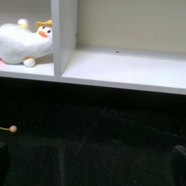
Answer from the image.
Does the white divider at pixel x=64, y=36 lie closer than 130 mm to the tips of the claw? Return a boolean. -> False
